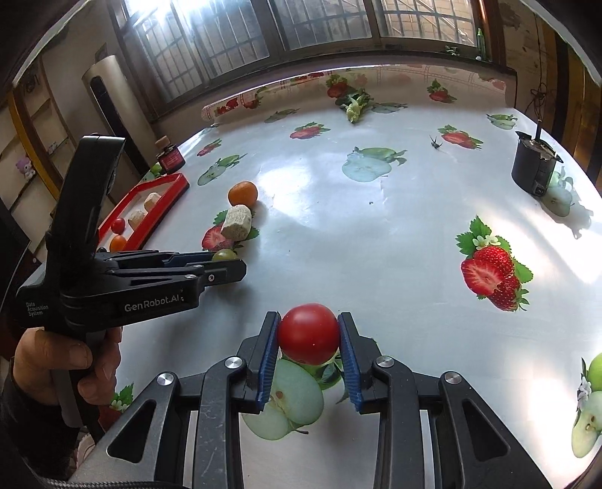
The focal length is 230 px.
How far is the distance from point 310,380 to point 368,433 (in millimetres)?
51

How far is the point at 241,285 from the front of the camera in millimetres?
196

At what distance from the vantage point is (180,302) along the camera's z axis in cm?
11.3

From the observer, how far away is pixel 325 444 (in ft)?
0.346

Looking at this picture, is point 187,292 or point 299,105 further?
point 299,105

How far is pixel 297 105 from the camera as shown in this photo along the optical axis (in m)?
0.529

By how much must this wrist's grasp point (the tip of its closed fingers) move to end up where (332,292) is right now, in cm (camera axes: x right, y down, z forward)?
(1.7, -1.2, 4.2)

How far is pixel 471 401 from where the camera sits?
49 mm

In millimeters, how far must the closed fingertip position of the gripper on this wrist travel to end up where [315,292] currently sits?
46

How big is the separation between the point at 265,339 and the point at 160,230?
0.301 meters

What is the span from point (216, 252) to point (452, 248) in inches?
8.05

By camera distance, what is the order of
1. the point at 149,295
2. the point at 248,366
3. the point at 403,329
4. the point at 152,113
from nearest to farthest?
the point at 248,366, the point at 149,295, the point at 403,329, the point at 152,113

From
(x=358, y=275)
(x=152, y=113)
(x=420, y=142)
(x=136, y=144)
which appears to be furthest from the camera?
(x=152, y=113)

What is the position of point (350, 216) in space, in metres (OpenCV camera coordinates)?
(0.041, -0.040, 0.215)

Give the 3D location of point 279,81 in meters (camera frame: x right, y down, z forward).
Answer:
(-0.072, -0.457, 0.466)

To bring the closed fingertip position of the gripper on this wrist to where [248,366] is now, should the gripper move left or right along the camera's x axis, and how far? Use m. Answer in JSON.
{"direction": "left", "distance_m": 0.022}

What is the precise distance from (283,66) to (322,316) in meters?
1.496

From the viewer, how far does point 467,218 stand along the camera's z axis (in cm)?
17.8

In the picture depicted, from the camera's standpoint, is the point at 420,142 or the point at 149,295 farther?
the point at 420,142

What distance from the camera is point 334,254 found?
192 millimetres

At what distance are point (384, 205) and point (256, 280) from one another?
0.139 m

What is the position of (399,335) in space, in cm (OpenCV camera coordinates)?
(6.0, 5.0, 13.8)

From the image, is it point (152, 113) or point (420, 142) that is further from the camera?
point (152, 113)

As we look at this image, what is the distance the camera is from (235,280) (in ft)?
0.601

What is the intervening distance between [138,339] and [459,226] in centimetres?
33.5

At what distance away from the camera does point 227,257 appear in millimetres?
193

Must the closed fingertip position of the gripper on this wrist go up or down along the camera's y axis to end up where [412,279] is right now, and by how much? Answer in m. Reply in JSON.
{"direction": "up", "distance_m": 0.021}
